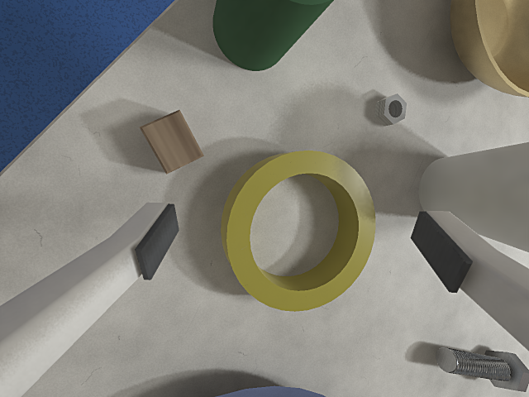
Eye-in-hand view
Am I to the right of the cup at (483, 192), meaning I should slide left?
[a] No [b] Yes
[a] No
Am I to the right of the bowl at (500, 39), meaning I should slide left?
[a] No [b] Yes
[a] No
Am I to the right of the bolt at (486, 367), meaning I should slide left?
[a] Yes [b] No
[b] No
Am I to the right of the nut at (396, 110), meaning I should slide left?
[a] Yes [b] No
[b] No
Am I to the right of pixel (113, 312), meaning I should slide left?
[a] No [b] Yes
[b] Yes
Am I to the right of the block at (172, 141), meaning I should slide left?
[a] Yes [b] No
[a] Yes
